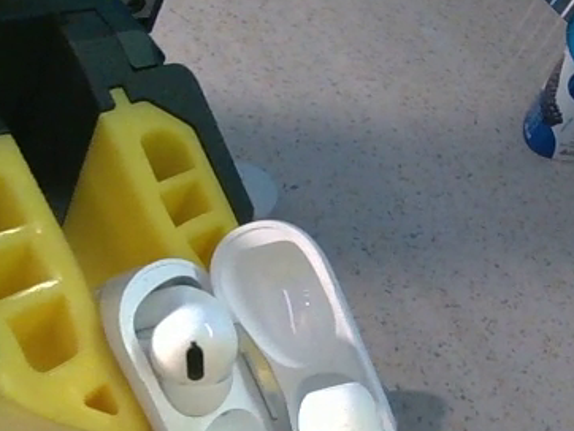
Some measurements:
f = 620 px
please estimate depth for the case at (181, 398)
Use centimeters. 10.8 centimeters
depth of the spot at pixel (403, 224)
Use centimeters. 41.6 centimeters
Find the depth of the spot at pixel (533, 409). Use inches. 14.0 inches
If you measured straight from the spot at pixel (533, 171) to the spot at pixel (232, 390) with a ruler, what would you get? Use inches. 16.8 inches
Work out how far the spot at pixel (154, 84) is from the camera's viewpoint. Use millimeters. 133 millimeters
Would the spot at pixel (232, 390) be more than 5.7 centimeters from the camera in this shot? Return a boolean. true
